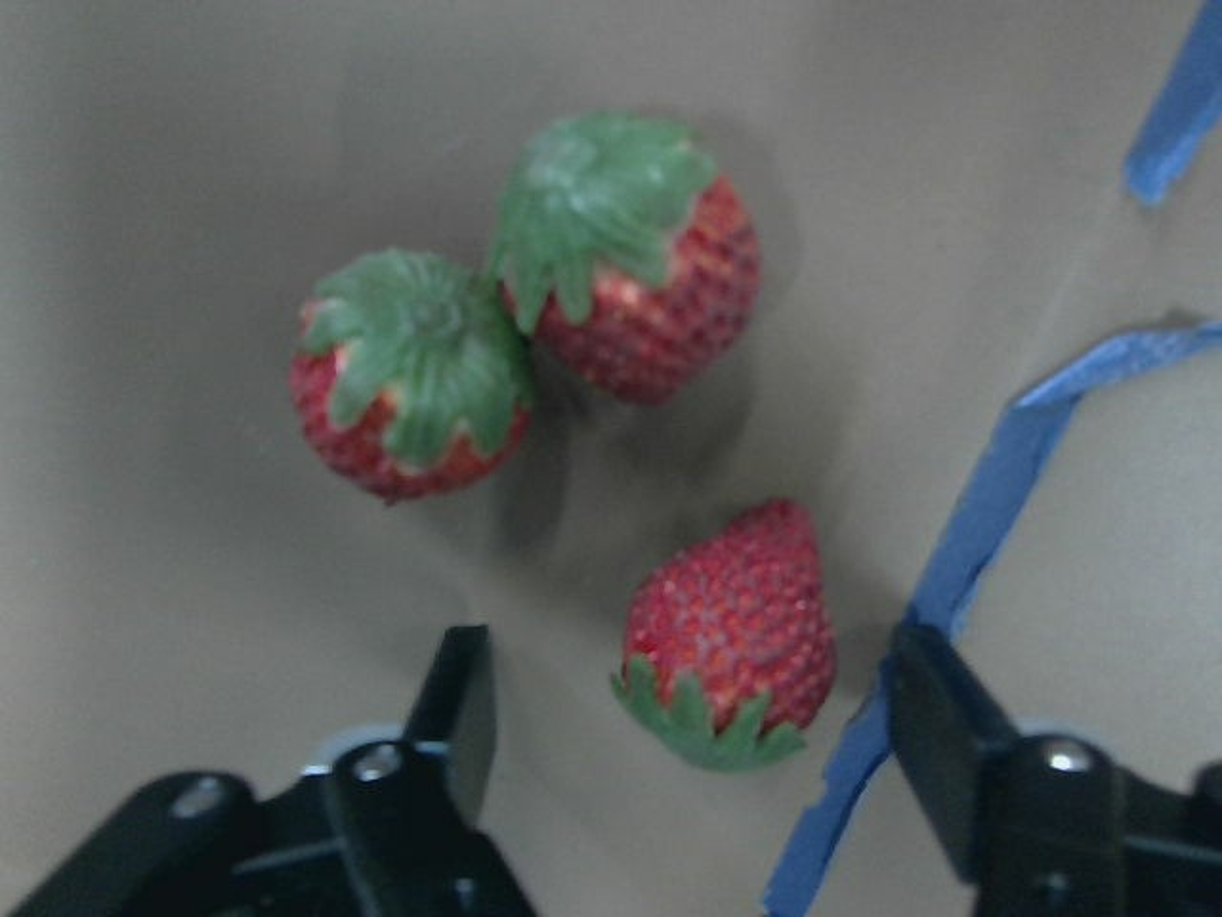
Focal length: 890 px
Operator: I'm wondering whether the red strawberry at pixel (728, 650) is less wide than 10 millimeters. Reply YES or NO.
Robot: NO
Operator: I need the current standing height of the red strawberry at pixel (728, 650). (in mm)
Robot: About 31 millimeters
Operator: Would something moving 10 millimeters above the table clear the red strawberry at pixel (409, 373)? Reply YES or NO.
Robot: NO
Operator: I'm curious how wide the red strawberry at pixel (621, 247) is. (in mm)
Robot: About 29 millimeters
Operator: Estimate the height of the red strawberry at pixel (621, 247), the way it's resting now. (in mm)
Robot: About 29 millimeters
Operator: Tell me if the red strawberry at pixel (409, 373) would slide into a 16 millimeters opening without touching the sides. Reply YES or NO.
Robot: NO
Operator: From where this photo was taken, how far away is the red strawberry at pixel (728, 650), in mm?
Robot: About 121 millimeters
